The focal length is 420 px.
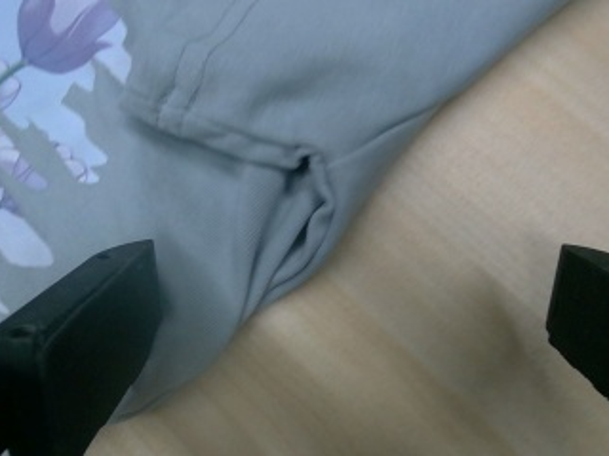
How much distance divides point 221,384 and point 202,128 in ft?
0.207

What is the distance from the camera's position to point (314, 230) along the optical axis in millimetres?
92

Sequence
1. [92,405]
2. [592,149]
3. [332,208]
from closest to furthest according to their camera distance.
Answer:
1. [92,405]
2. [332,208]
3. [592,149]

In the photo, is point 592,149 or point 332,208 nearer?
point 332,208

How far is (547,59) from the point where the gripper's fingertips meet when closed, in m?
0.081

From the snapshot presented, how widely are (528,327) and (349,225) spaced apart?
2.08 inches

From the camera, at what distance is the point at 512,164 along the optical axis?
112 mm

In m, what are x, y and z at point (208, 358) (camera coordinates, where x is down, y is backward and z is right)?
(0.029, -0.092, -0.021)

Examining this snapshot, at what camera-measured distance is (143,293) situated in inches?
3.15

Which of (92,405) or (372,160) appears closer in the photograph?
(92,405)

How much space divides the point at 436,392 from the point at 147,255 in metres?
0.076

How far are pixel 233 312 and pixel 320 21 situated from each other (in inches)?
2.73

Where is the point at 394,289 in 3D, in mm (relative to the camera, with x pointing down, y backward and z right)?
(16, -107, 24)

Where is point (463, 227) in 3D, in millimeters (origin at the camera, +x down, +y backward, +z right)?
(0, -109, 43)

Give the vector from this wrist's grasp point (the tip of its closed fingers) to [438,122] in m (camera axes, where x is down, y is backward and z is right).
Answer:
(-0.036, -0.003, 0.025)

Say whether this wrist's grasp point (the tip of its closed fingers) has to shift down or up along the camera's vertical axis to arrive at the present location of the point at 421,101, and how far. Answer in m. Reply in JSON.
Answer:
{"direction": "up", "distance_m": 0.036}

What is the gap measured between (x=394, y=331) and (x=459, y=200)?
0.039 metres

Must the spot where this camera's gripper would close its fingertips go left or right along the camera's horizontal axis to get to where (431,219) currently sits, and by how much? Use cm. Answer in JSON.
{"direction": "right", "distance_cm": 2.2}

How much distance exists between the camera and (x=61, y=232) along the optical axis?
9.8cm

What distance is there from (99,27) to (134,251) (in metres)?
0.074

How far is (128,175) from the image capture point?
9.8cm

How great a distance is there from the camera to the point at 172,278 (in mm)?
92

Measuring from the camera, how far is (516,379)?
0.334 feet

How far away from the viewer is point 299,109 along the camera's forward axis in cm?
9.3

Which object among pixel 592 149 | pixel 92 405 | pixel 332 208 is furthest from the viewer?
pixel 592 149

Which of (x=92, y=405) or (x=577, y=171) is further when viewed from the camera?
(x=577, y=171)

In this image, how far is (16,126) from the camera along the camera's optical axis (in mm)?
104
